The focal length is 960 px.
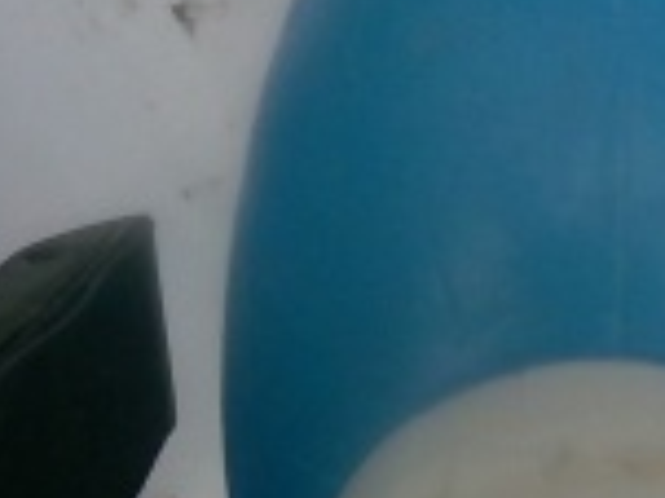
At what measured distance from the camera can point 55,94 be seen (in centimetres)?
23.7

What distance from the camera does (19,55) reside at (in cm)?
23.6

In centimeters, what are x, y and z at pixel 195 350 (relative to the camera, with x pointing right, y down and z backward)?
(-3.3, 2.5, -25.4)

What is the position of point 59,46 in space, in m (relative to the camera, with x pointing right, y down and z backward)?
(-0.062, -0.047, -0.233)

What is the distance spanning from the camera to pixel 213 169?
23.7 centimetres

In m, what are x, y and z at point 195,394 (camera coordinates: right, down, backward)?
(-0.034, 0.037, -0.258)

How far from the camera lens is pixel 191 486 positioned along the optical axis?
0.268 meters

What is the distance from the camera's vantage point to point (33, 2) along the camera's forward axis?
23.1 centimetres

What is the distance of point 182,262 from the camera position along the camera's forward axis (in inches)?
9.68

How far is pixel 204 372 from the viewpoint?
10.07 inches

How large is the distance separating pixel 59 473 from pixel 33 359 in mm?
11

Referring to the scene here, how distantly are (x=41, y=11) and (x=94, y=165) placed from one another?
3.8 cm

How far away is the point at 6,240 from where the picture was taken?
252 millimetres

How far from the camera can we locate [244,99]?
9.03 inches
